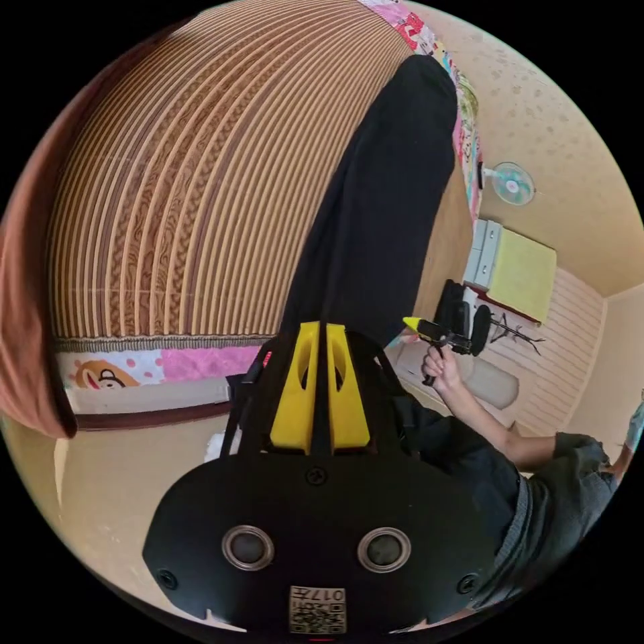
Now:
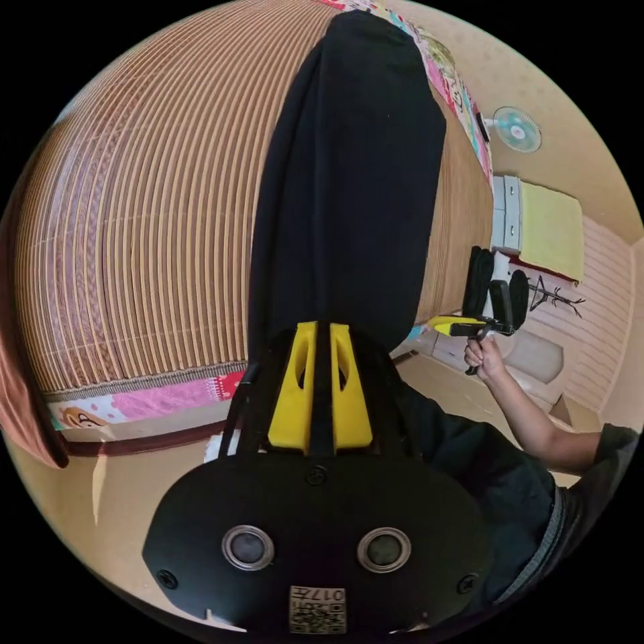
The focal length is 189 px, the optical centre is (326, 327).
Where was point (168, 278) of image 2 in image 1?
[261, 254]
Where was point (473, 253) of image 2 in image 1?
[446, 285]
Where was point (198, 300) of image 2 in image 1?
[277, 279]
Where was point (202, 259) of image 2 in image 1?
[288, 249]
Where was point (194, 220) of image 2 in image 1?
[291, 216]
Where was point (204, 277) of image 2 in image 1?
[286, 263]
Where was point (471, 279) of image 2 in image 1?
[441, 305]
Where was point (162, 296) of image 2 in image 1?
[251, 267]
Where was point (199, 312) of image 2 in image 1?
[274, 289]
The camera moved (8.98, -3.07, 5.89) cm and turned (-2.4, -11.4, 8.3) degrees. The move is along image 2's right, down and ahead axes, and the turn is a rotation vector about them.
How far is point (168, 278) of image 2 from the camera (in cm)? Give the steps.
Same point in image 1: (261, 254)
Lens distortion: too large to triangulate
Depth by eye ≈ 11.9 cm
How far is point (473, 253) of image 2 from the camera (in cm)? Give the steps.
Same point in image 1: (446, 285)
Lens distortion: too large to triangulate
Depth by eye ≈ 60.4 cm
